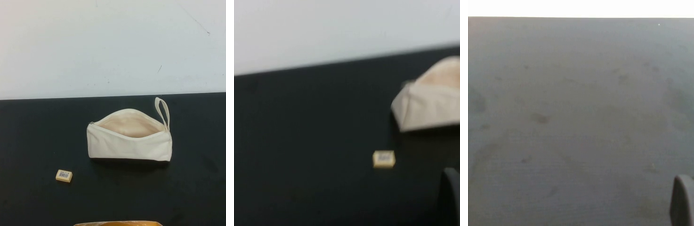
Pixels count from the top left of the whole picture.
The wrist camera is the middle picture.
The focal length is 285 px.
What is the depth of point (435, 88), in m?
0.447
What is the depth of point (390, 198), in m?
0.422
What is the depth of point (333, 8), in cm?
55.5
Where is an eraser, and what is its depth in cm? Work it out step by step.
Position in the image: (383, 159)
Edge pixels: (373, 159), (395, 159)
Span in the image = 395 - 373 = 22 px
True span ≈ 3.6 cm
Depth = focal length · true span / span in the image = 285 · 3.6 / 22 = 46.6 cm
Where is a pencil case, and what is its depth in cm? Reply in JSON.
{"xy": [449, 101], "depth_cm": 45.5}
